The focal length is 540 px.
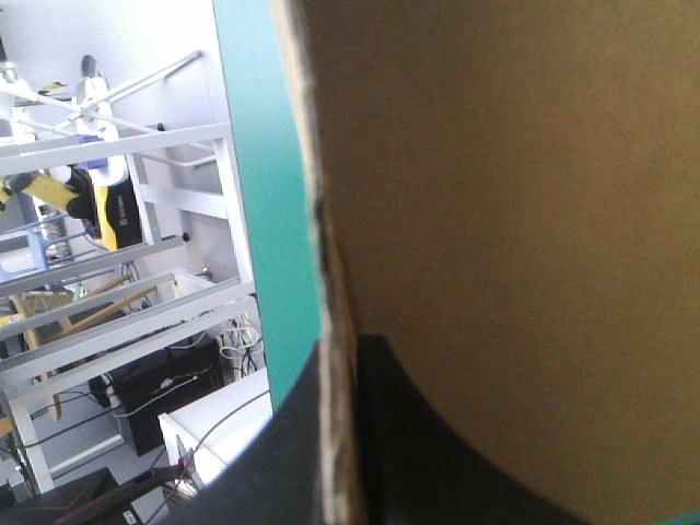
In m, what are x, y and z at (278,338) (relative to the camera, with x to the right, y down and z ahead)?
(-0.066, 0.101, 0.529)

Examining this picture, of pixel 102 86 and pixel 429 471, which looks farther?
pixel 102 86

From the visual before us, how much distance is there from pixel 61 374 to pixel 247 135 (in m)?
1.643

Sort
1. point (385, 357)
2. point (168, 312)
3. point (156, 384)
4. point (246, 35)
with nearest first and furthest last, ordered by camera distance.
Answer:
1. point (385, 357)
2. point (246, 35)
3. point (168, 312)
4. point (156, 384)

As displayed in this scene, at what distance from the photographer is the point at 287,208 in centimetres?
45.2

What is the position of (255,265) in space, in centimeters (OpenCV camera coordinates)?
(-8.7, 2.9, 52.4)

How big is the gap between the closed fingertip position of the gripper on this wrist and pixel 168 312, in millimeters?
1734

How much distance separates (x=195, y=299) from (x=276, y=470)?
1.828 m

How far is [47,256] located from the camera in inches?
170.39

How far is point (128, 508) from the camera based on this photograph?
1552 millimetres

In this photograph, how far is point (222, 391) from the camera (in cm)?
182.2

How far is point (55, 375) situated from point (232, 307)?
2.002 feet

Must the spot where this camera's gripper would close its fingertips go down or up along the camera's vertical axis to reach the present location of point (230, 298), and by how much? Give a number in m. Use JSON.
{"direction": "down", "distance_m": 0.187}

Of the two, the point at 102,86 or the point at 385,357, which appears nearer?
the point at 385,357

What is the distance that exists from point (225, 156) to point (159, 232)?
1142mm

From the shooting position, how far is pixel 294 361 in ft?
1.693

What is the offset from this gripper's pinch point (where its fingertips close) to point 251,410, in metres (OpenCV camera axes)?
(-0.293, 0.509, 1.555)

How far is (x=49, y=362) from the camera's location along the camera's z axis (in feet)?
5.517

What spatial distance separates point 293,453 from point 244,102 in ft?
1.365

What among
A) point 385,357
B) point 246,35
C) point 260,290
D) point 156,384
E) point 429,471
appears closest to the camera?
point 429,471

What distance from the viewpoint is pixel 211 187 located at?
7.167 feet

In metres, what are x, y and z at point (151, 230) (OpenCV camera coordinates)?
(-0.943, -0.026, 2.641)

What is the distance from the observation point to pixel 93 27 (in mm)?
2449

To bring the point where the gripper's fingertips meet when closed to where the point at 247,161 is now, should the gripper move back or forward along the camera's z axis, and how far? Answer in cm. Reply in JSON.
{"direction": "forward", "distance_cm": 36.1}

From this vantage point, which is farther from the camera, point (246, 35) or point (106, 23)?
point (106, 23)

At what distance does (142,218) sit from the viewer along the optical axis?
2605 millimetres

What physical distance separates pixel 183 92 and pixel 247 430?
1.277 meters
